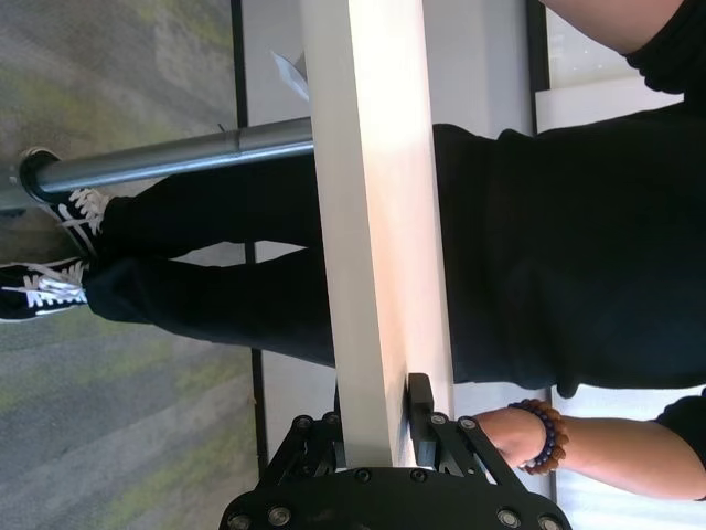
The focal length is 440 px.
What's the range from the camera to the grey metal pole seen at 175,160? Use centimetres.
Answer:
36.9
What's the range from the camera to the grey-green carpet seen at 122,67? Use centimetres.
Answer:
106.8
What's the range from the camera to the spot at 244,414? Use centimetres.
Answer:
151.0
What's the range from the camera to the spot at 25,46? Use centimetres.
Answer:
84.2
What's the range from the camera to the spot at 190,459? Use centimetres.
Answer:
123.4
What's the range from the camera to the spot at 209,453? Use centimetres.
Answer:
131.6
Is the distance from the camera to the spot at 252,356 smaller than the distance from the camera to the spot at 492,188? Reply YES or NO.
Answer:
NO
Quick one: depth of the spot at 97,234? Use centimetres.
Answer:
84.6
